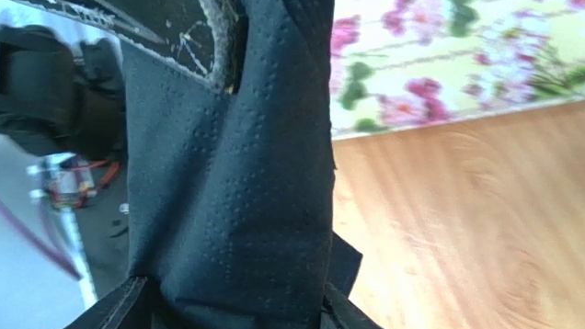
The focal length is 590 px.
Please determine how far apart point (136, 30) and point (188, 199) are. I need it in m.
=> About 0.034 metres apart.
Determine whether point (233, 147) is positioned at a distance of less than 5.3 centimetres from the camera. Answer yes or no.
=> No
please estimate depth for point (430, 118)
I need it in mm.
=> 425 millimetres, roughly.
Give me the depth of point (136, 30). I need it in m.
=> Estimated at 0.104 metres.
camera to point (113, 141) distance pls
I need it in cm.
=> Somewhere near 52.7 centimetres.
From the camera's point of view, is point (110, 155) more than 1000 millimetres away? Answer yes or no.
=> No
